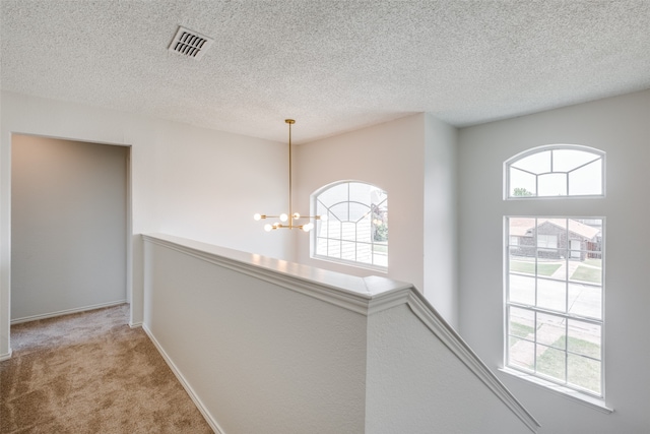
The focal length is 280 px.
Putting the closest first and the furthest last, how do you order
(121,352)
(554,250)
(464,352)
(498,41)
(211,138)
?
(464,352) < (498,41) < (121,352) < (554,250) < (211,138)

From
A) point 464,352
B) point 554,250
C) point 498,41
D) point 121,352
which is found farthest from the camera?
point 554,250

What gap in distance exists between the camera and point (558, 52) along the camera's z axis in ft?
7.02

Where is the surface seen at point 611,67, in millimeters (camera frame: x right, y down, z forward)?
(2363, -1230, 2338)

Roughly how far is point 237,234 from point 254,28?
318 centimetres

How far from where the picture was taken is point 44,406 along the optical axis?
2043mm

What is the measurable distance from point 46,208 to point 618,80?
21.2 ft

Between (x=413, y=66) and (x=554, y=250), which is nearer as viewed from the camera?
(x=413, y=66)

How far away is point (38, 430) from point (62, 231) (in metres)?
2.86

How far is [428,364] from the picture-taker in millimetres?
1093

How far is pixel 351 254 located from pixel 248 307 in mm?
3271

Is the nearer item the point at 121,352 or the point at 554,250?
the point at 121,352

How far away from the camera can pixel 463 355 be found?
1.24 metres

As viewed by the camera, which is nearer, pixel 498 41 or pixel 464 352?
pixel 464 352

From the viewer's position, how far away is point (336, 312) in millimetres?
978

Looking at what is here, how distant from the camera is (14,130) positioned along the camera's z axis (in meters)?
2.83

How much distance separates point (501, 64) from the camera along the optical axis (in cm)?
233

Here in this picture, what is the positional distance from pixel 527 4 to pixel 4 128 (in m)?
4.47

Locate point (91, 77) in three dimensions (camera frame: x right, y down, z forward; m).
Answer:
(-2.10, -1.26, 2.56)

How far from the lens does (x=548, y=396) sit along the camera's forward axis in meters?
3.15

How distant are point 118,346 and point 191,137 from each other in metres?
2.69

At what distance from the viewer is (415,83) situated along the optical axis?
8.84 ft

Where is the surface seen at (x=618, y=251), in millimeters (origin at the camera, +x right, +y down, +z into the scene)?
(2925, 345, 2834)
